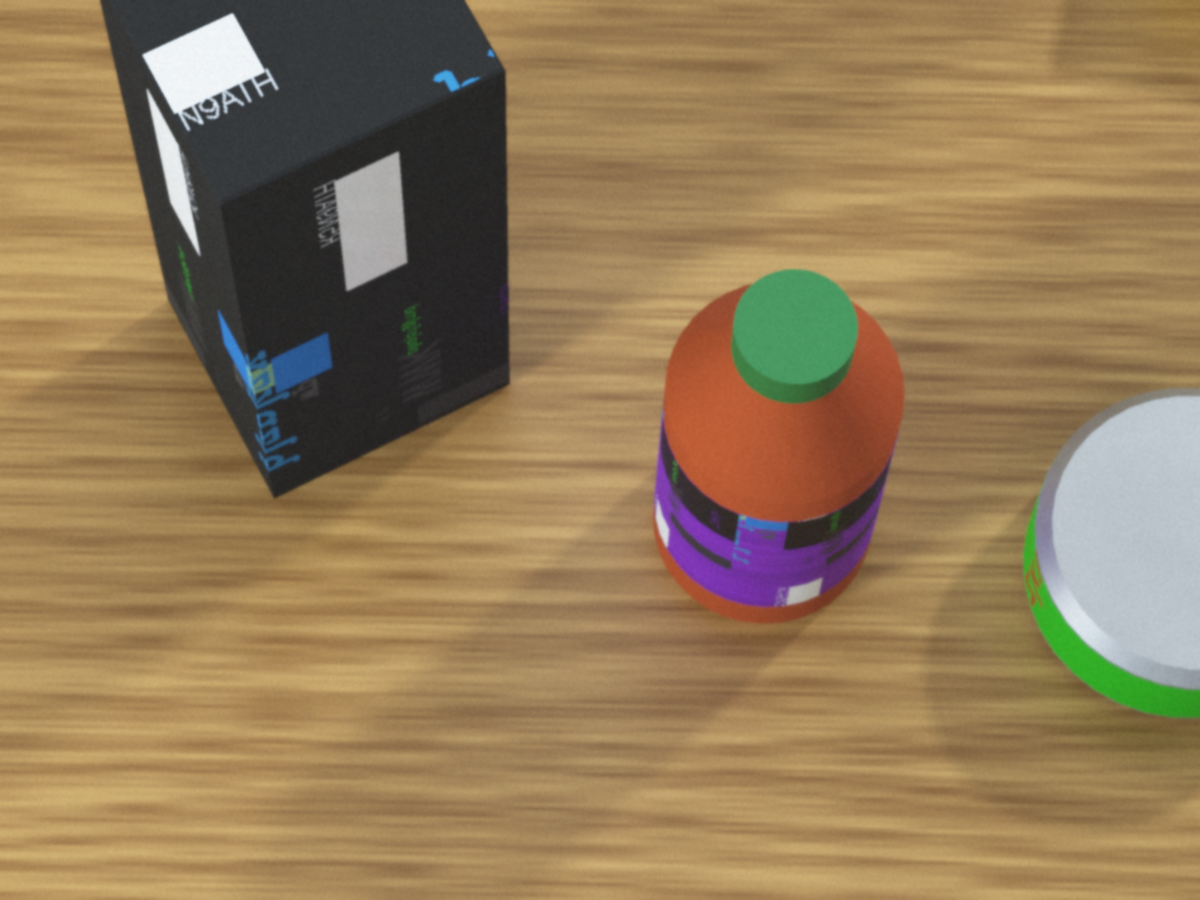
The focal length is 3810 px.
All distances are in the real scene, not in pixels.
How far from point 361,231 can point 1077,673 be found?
24.4 cm

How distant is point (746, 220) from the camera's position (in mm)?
1078

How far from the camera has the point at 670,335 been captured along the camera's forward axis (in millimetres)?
1065

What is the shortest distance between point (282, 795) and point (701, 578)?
0.13 meters

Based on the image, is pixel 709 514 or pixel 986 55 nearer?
pixel 709 514

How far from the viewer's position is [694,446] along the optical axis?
3.107 ft

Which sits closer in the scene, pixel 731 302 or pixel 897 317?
pixel 731 302

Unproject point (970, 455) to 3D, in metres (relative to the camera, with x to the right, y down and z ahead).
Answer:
(0.102, 0.002, 1.054)

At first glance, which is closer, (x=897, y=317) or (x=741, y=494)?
(x=741, y=494)

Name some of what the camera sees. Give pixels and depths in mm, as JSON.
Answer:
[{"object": "box", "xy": [324, 211], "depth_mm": 894}]

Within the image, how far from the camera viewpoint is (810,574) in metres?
1.00

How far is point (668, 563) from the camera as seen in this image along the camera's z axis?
1.03 metres

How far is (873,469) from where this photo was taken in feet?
3.12

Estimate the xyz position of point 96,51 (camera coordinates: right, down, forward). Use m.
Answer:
(-0.144, -0.114, 1.093)

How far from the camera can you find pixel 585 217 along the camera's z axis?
1077mm

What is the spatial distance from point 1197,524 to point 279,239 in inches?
10.62

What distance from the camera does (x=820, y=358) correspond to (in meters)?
0.91

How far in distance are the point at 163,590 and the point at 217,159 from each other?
7.99 inches
